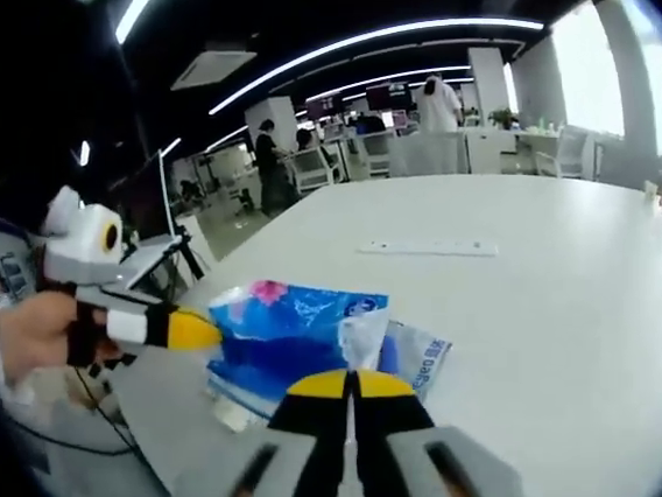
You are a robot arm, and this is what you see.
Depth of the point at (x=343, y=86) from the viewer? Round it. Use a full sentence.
In this image, the depth of the point at (x=343, y=86) is roughly 460 centimeters.
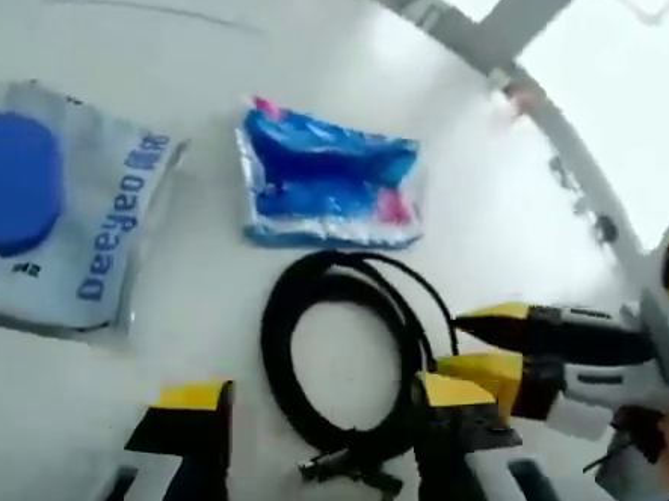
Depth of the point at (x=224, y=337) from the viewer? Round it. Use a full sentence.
In this image, the depth of the point at (x=224, y=337) is roughly 13 centimeters.
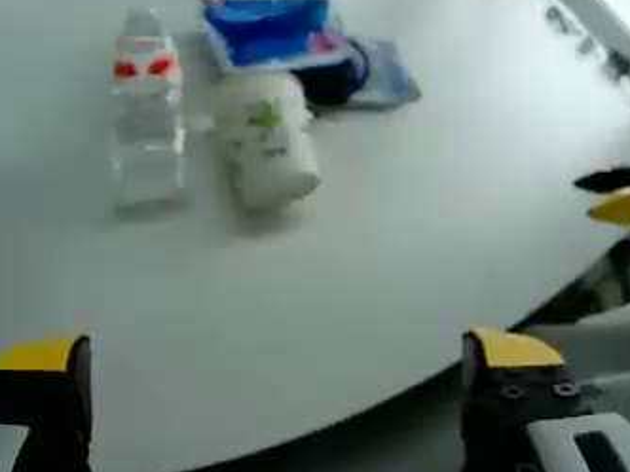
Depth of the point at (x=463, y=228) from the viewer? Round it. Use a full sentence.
In this image, the depth of the point at (x=463, y=228) is roughly 37 centimeters.
